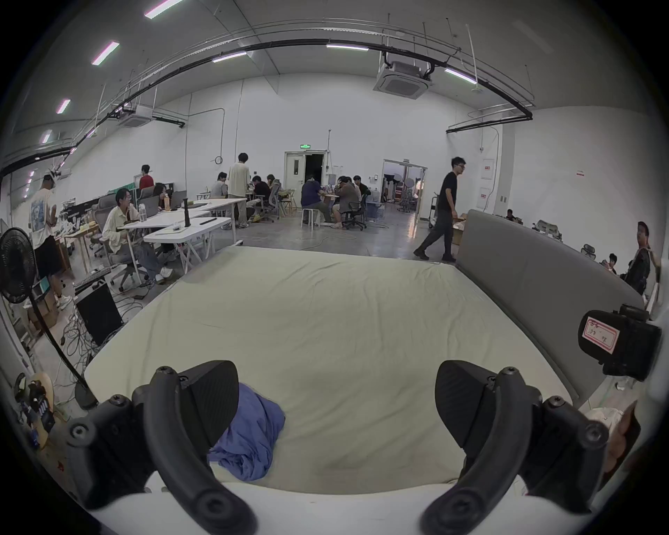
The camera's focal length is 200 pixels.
How much greater is the camera distance to the spot at x=168, y=250 than to the spot at x=413, y=289?
=> 107 centimeters
How much farther into the scene does the spot at x=185, y=263 lie than the spot at x=323, y=325?
=> 66 centimeters
Of the spot at x=370, y=287 and the spot at x=433, y=140, which has the smaller depth?
=> the spot at x=370, y=287
Can you tell how far the spot at x=356, y=178 is from the camera?
=> 506 centimeters
